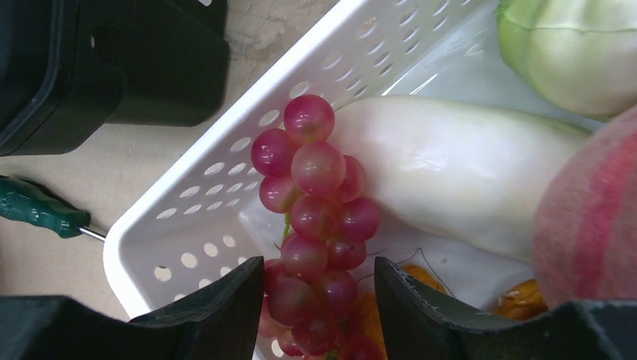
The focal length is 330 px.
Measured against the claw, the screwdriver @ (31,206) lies left.
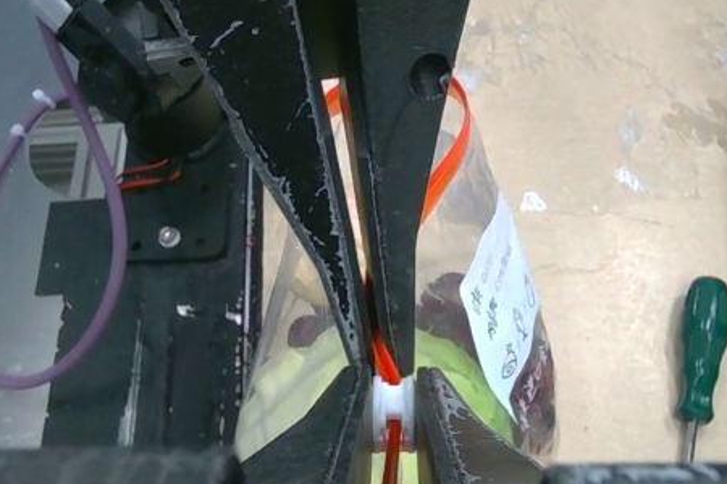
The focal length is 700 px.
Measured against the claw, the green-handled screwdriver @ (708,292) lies right.
